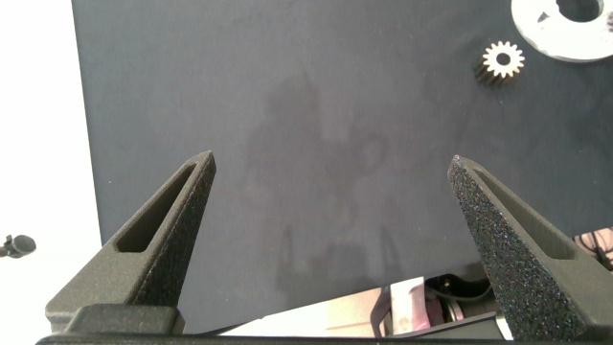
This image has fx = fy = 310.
Query: Measure the spot at [544, 306] to the spot at [185, 206], straight line. Give it in mm. Digits only.
Result: 97
Query: What depth does the camera see the spot at [185, 206] at in mm? Digits only.
Result: 92
Query: Find the depth of the spot at [505, 218]. Give it in mm. Digits only.
Result: 89
